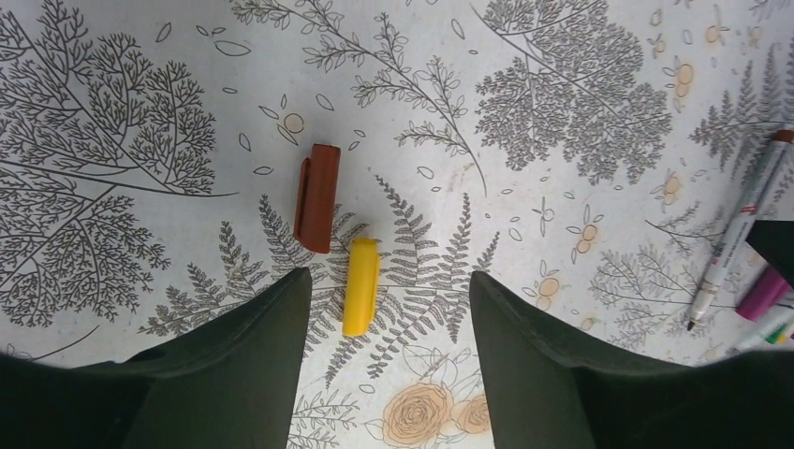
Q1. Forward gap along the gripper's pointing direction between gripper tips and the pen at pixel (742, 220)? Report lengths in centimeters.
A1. 8.3

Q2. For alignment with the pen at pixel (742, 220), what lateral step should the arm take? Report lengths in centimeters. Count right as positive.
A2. 21.8

